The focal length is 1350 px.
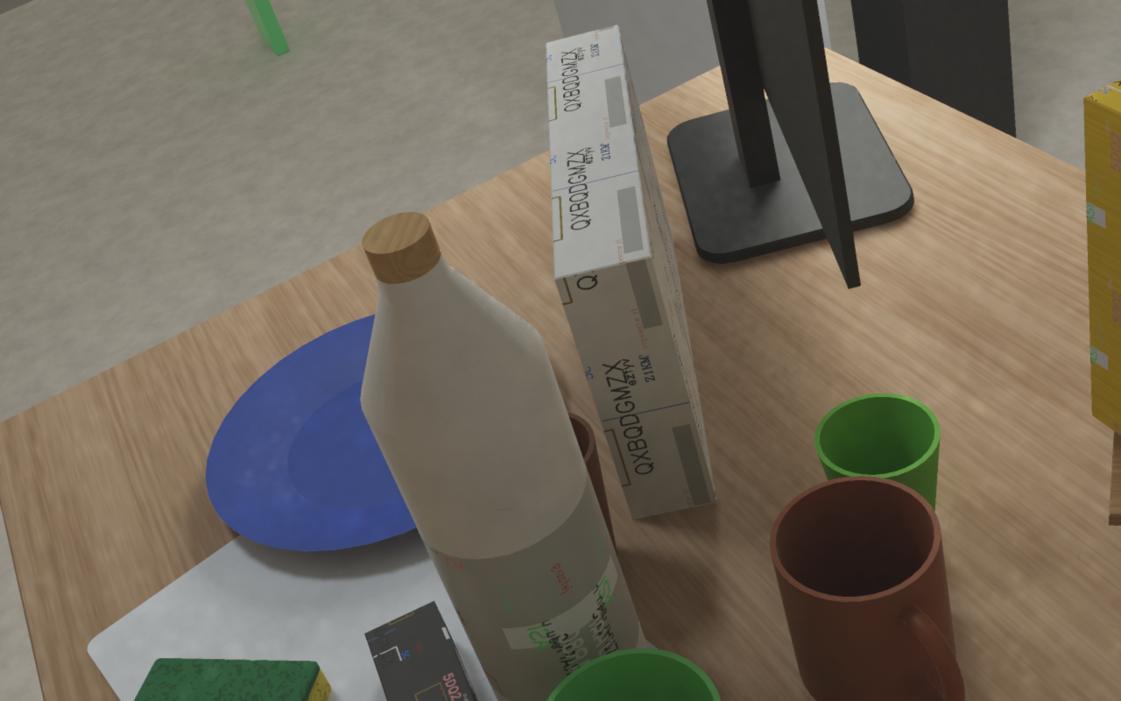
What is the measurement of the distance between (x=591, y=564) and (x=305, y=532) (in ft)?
0.97

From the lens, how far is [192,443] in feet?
3.37

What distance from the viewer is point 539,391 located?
59.8cm

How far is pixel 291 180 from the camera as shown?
314.7 centimetres

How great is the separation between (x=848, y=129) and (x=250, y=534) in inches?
22.87

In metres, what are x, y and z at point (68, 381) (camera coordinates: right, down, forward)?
(-0.991, 0.063, 2.713)

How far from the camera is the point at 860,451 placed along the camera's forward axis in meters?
0.78

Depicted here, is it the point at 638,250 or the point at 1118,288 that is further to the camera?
the point at 638,250

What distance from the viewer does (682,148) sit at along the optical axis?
1158mm

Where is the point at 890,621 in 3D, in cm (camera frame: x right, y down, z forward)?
(15.6, 12.9, 63.9)

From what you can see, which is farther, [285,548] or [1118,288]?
[285,548]

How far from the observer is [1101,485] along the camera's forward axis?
767 mm

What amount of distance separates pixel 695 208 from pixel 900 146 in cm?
17.5

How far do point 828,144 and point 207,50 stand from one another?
346.3 centimetres

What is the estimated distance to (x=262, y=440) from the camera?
3.241 ft

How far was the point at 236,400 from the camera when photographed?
105.7 cm

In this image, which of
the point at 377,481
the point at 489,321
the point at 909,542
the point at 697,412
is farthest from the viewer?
the point at 377,481
